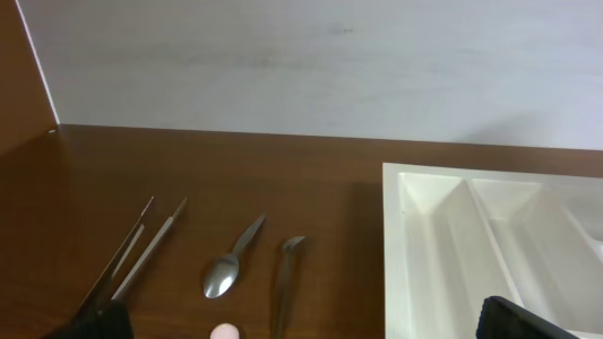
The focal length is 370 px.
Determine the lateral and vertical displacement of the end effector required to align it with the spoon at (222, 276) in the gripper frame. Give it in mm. Left: 77mm, down: 147mm.
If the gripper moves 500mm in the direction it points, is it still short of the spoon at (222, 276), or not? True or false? False.
